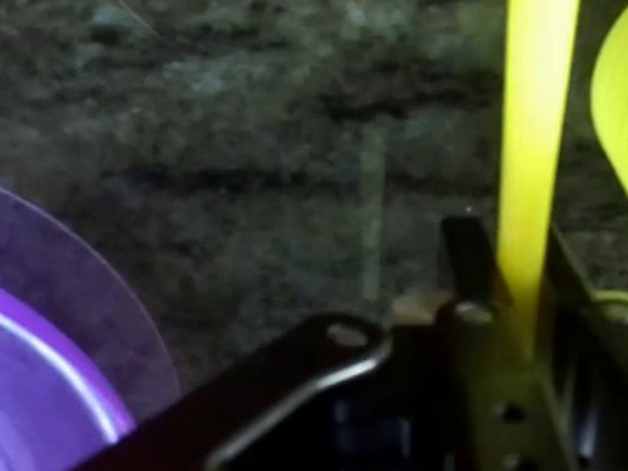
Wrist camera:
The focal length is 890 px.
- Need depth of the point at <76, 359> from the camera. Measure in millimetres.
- Around 211mm.
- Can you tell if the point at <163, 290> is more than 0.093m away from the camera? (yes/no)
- Yes.
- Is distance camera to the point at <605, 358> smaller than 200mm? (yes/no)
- Yes.
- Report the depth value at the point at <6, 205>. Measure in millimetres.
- Around 205mm.
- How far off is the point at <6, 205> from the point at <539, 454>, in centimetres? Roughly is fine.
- Around 15cm.
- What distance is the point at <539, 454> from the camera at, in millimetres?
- Around 92mm.
